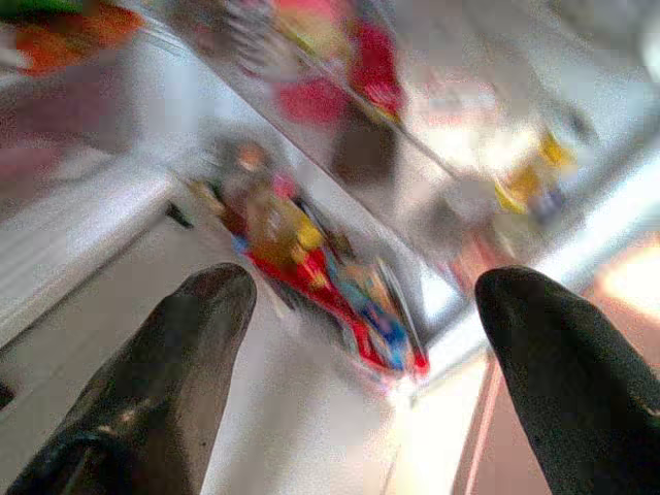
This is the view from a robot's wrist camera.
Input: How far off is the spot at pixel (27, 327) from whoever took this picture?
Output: Around 731 mm.
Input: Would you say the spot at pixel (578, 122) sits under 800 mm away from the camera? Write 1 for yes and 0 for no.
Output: 1
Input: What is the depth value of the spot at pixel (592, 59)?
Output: Around 320 mm.
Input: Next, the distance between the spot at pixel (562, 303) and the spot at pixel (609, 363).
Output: Around 15 mm.
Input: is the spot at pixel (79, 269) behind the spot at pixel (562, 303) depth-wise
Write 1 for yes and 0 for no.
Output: 1
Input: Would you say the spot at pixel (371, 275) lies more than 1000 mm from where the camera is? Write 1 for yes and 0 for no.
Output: 0
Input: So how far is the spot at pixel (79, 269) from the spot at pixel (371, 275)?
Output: Around 550 mm.
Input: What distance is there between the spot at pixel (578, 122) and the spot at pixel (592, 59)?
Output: Around 57 mm.
